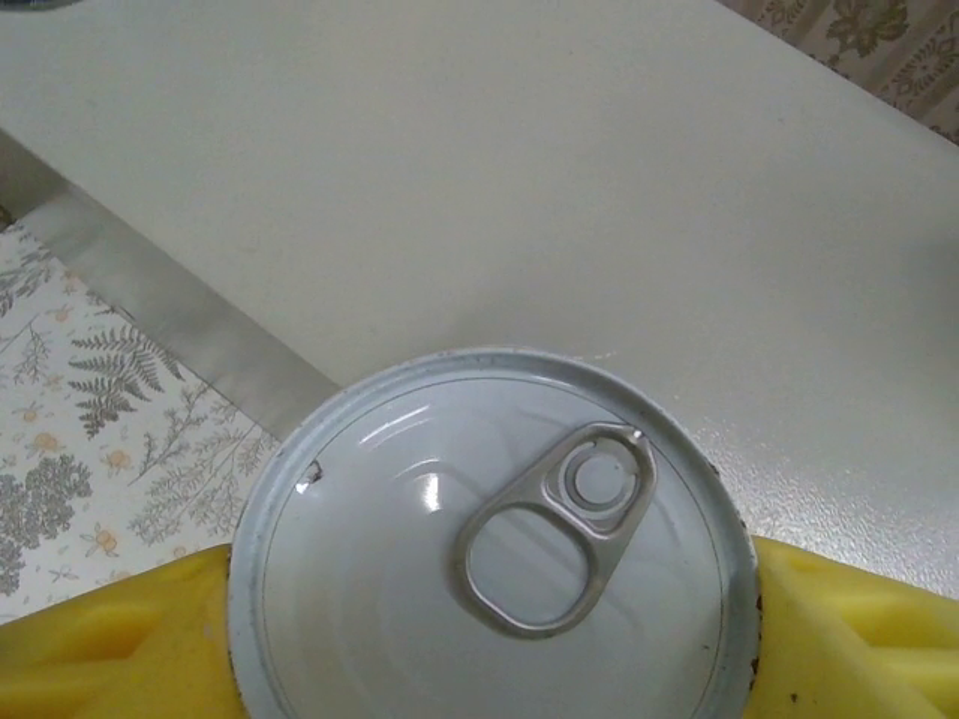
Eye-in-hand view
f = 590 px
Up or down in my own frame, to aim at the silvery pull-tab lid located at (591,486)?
up
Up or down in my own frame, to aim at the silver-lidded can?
up
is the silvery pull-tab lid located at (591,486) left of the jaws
no
